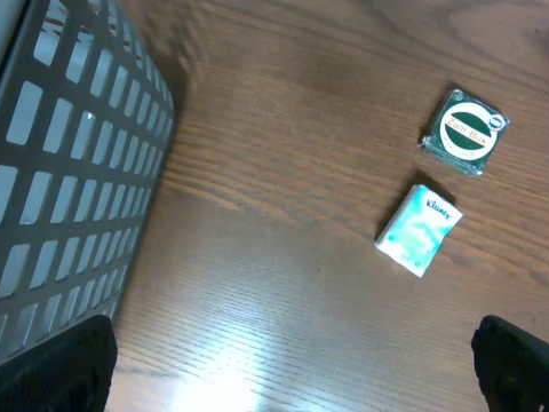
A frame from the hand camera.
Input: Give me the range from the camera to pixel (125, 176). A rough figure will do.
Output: Approx. 293 millimeters
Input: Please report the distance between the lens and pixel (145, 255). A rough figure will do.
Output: Approx. 390 millimeters
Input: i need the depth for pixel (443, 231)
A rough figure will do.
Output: Approx. 341 millimeters
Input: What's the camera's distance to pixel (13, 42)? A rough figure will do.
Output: Approx. 144 millimeters
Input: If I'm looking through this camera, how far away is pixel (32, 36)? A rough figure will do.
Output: Approx. 150 millimeters
